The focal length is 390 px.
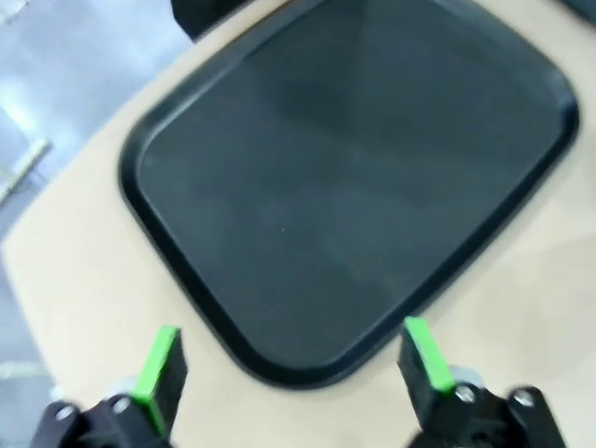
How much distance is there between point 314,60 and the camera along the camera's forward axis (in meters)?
0.309

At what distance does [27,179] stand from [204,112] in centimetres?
168.7

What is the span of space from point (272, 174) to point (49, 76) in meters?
2.038

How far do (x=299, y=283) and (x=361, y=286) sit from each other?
4.2 cm

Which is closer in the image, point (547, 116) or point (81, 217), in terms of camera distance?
point (547, 116)

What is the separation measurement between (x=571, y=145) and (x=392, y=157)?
0.146m

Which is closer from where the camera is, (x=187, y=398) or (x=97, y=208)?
(x=187, y=398)

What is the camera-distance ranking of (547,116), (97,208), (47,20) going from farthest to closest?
(47,20) > (97,208) > (547,116)

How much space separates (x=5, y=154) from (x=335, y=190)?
2053 mm

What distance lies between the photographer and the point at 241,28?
0.334 m

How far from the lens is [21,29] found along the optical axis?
1.892 meters

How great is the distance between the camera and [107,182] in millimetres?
320

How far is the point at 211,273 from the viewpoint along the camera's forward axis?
27.6 centimetres

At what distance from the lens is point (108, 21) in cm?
167.4

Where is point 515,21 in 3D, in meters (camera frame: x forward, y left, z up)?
(0.291, -0.207, 0.191)

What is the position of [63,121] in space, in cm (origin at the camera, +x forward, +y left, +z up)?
(154.4, 109.9, 48.1)

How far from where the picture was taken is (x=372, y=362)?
242 mm

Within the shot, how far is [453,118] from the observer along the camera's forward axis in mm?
273

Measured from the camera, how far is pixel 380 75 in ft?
0.966

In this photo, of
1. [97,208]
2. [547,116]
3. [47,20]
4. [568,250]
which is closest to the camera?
[568,250]

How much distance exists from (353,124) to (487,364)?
199mm

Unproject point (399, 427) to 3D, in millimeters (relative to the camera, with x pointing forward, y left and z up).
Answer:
(227, -68, -134)

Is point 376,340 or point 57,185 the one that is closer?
point 376,340
